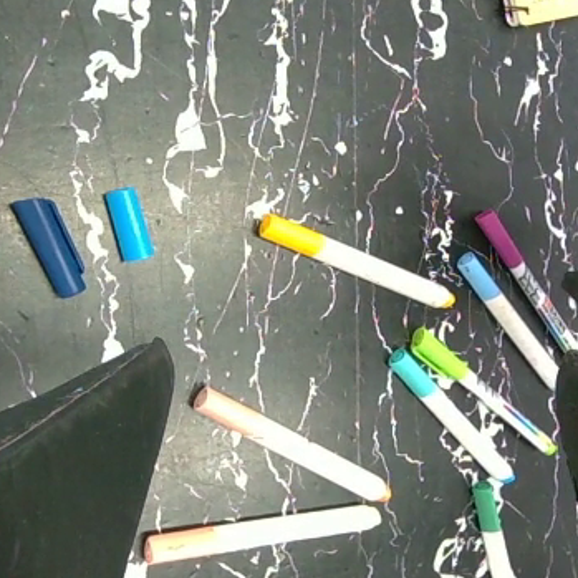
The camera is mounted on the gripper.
Scanning the camera image from right to left, does the blue cap at 38,216 show up later than the gripper?
=> yes
To guard the green cap at 429,348 against a sideways collision with the blue cap at 38,216, on which side of the green cap at 429,348 should a bumper go, right or left?
=> left
Would sliding the yellow-capped pen at 277,231 a little rightward in the image bring it nearer to the green cap at 429,348?
=> yes
